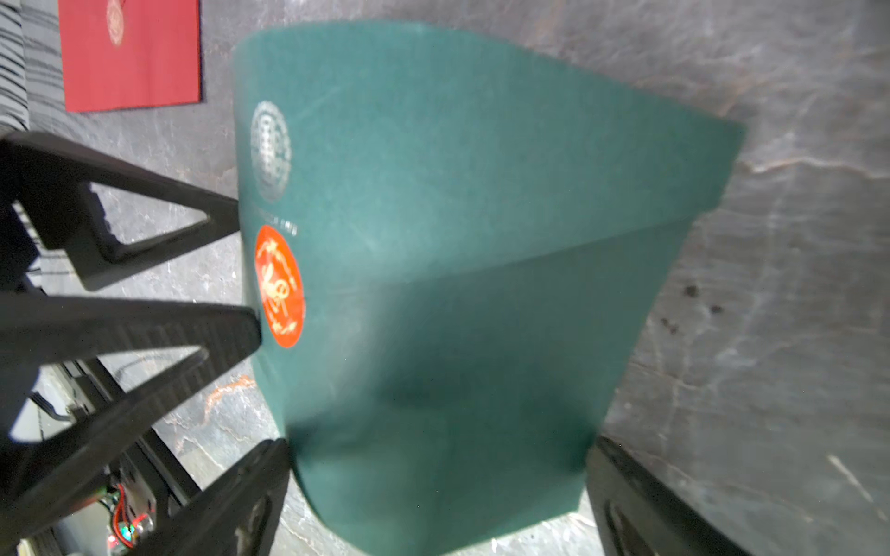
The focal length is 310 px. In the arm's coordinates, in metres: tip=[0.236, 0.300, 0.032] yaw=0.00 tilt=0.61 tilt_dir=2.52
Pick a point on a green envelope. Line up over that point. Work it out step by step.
Green envelope: pixel (381, 114)
Going straight down, the gripper lands at: (471, 414)
Error right in the image ≈ 0.003 m
Error up in the image ≈ 0.083 m
Image right, in the arm's axes = (cos(yaw), sin(yaw)) = (cos(0.00), sin(0.00)) = (1.000, 0.000)
Image up, in the arm's axes = (-sin(yaw), cos(yaw)) = (0.000, 1.000)
Move = error right · image right + error up · image up = 0.003 · (1.000, 0.000) + 0.083 · (0.000, 1.000) = (0.003, 0.083) m
New position = tip + move = (0.236, 0.300) + (0.003, 0.083) = (0.239, 0.383) m
Length of the move = √(0.003² + 0.083²) = 0.083 m
Already lined up (within 0.02 m)? 0.083 ≥ 0.02, so no
